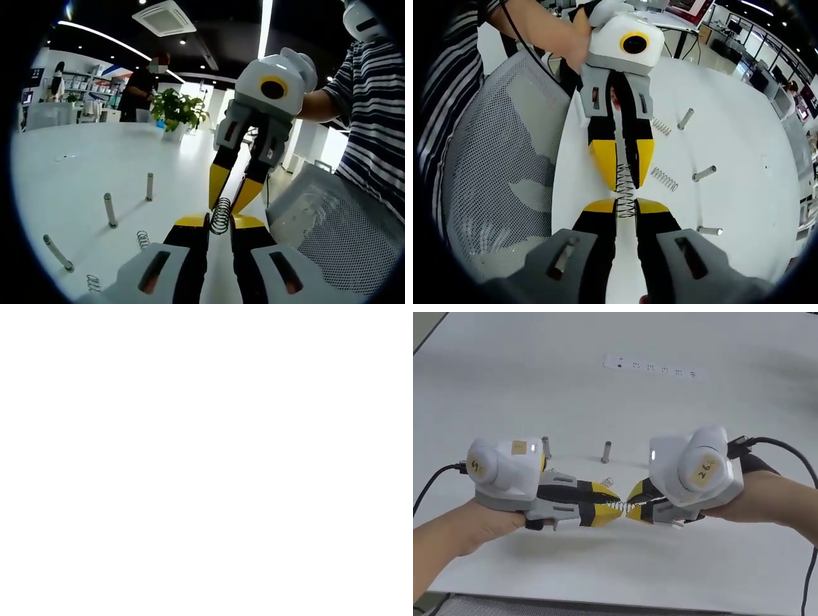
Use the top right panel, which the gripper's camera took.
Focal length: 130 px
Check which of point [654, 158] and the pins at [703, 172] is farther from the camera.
point [654, 158]

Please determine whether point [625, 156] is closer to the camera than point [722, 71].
yes

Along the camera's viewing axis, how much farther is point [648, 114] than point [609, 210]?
roughly 4.5 cm

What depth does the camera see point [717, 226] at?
roughly 17.2 cm

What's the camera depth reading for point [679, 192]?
roughly 20.8 cm

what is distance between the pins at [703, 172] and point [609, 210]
roughly 17.7 cm

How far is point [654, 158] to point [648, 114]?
roughly 11.9 cm

